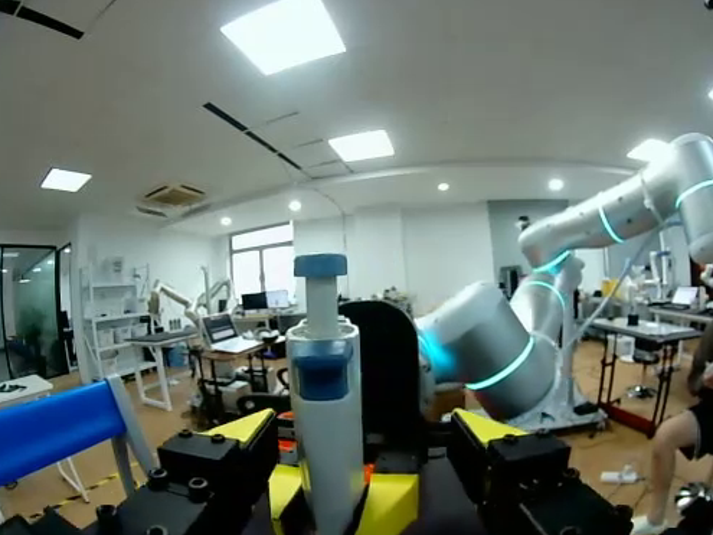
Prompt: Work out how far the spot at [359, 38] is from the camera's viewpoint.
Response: 1.54 m.

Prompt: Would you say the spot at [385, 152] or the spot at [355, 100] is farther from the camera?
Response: The spot at [385, 152].

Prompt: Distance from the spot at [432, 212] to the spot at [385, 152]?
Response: 2.25 m.

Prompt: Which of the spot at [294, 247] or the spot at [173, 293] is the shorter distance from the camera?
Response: The spot at [173, 293].

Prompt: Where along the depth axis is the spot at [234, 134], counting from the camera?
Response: 2.55 m.

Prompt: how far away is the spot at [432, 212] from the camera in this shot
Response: 5.25 m.

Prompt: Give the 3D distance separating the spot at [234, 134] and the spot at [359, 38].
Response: 1.55 m.

